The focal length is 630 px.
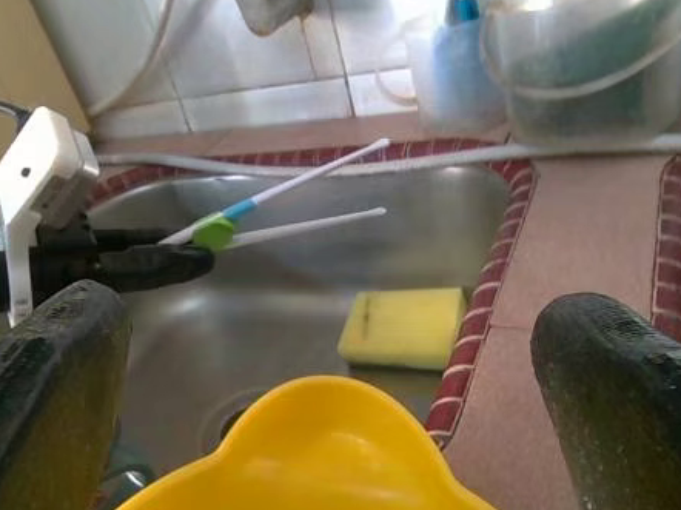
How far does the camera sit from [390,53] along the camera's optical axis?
51.2 cm

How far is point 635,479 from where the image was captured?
0.076 meters

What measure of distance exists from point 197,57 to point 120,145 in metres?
0.138

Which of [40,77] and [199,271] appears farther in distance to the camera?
[40,77]

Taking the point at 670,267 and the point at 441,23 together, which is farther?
the point at 441,23

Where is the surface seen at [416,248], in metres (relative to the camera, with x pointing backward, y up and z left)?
(-0.496, 0.004, -0.058)

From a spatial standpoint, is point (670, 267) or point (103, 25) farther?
point (103, 25)

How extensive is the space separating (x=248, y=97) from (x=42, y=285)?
1.109ft

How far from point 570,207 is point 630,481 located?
0.954 ft

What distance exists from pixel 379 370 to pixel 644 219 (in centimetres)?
23.7

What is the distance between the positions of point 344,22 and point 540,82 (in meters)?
0.201

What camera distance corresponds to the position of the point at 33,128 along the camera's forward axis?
0.910 ft

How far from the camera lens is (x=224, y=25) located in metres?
0.553

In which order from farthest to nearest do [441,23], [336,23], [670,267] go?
[336,23]
[441,23]
[670,267]

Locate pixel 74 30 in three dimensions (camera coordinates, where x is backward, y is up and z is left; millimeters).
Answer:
(-615, 228, 270)

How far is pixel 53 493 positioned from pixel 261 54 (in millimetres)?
534

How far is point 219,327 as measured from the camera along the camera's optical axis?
595 millimetres

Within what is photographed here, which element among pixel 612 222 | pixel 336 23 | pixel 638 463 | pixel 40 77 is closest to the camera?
pixel 638 463

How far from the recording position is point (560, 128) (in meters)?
0.381

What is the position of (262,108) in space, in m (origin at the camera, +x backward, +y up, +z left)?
(-0.585, 0.137, 0.074)

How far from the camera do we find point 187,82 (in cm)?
60.1

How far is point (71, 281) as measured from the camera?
0.304 metres

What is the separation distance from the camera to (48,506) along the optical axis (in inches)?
2.51
